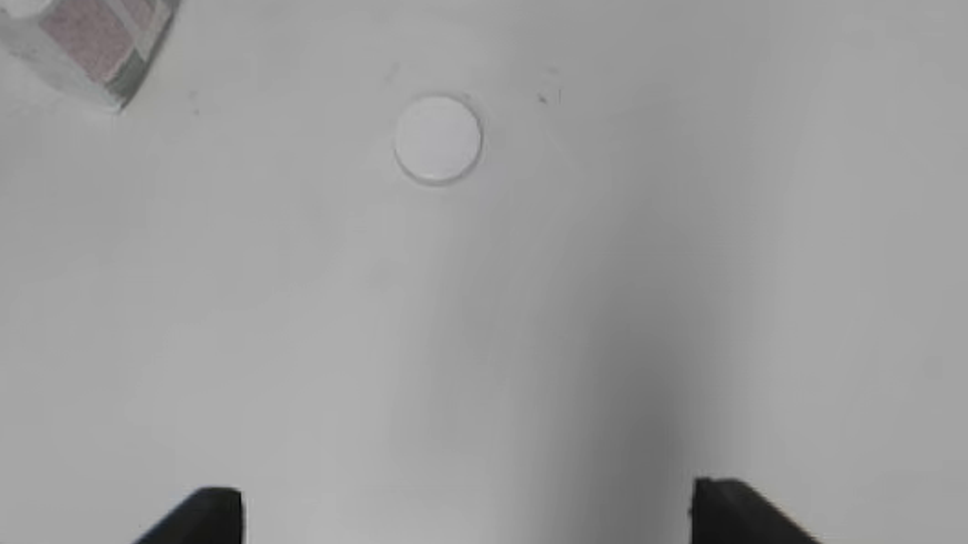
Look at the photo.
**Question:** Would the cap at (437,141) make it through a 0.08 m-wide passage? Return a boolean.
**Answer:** True

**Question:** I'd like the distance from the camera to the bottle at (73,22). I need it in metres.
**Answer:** Approximately 0.33 m.

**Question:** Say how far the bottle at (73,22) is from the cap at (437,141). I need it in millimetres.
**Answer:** I get 150 mm.

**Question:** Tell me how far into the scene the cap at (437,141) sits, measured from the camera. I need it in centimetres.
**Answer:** 40 cm.

